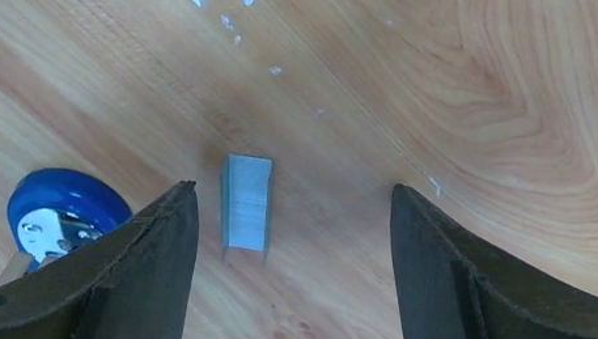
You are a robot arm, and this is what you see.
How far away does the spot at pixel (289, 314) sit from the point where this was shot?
Roughly 19.2 cm
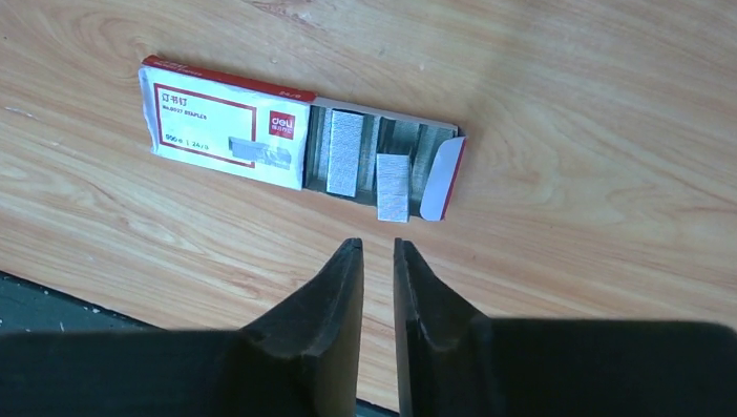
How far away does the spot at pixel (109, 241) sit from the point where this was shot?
Roughly 24.2 cm
